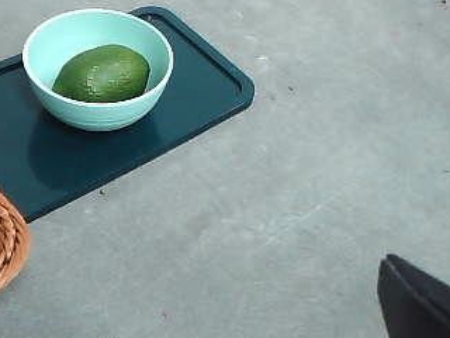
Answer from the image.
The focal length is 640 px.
- In the direction the gripper is pointing, how far off is the teal bowl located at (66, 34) (millimetres)?
- roughly 430 mm
- Give the horizontal offset in the image from the fingertips to the teal bowl. In millimetres, please.
- left by 84 mm
- Give me the fingertip distance to the avocado. In millimetres, please.
- roughly 392 mm
- Measure the sideways offset of the dark tray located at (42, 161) from the jaws. In millimetres, please.
- left by 96 mm
- How far past the fingertips, in the pointing direction, is the dark tray (millimetres)?
- roughly 352 mm
